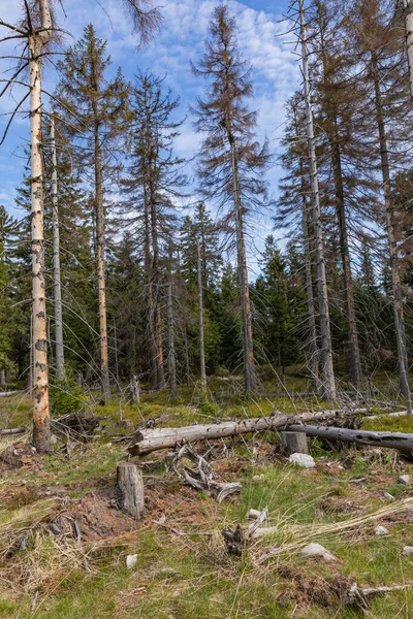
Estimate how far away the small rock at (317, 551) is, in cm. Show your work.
Opposite edges: (299, 552), (335, 557)
Physical span ~ 29.3 cm
Span in pixels = sqrt((335 - 299)**2 + (557 - 552)**2) = 36 px
Focal length ~ 400 px
Depth = focal length * physical span / span in pixels = 400 * 29.3 / 36 = 325.6 cm
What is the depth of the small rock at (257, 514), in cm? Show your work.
Opposite edges: (246, 513), (267, 516)
Physical span ~ 21.3 cm
Span in pixels = sqrt((267 - 246)**2 + (516 - 513)**2) = 21 px
Depth = focal length * physical span / span in pixels = 400 * 21.3 / 21 = 405.7 cm
